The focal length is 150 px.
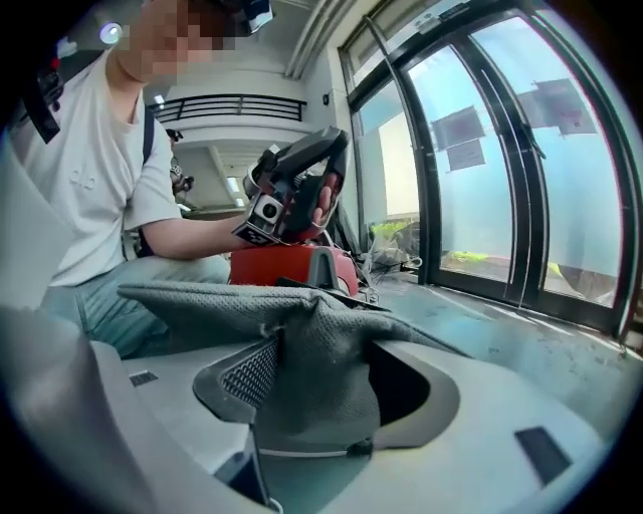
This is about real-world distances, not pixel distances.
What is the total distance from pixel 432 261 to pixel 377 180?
112.4cm

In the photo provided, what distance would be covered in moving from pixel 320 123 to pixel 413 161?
1786mm

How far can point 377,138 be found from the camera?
1.48m

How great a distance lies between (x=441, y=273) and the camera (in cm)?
108.1

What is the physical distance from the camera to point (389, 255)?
1.44 meters

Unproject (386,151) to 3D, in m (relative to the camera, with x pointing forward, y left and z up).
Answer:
(1.417, -0.714, 1.241)

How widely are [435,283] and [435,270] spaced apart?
0.12 metres

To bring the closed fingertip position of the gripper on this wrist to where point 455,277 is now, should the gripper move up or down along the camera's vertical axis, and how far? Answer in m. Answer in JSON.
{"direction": "down", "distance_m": 0.079}

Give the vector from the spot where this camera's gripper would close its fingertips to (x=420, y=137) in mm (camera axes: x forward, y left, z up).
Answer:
(899, -894, 1183)

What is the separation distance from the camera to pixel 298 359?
10.0 cm

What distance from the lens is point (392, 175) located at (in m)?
1.43

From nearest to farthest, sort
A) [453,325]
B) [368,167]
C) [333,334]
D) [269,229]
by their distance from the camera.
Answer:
[333,334]
[269,229]
[453,325]
[368,167]

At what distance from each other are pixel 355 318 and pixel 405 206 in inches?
63.70

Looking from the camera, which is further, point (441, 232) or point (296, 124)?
point (296, 124)

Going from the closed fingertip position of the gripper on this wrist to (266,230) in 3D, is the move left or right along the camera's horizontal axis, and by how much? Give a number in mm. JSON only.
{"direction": "left", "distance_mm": 76}

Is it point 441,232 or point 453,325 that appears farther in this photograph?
point 441,232

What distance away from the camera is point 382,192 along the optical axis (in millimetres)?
1602

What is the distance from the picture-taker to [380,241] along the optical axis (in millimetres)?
1599

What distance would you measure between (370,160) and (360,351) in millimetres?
2129

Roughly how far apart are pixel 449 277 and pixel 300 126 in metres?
3.38

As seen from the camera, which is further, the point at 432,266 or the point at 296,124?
the point at 296,124

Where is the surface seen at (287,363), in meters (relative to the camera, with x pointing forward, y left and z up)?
(0.101, 0.027, -0.079)

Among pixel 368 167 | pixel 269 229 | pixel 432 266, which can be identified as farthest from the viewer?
pixel 368 167

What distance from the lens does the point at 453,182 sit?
88.4 centimetres

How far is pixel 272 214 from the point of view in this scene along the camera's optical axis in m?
0.21

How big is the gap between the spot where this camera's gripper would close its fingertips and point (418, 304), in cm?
99.1

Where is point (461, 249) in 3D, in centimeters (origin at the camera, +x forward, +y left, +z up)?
(92.3, -106.6, 8.7)
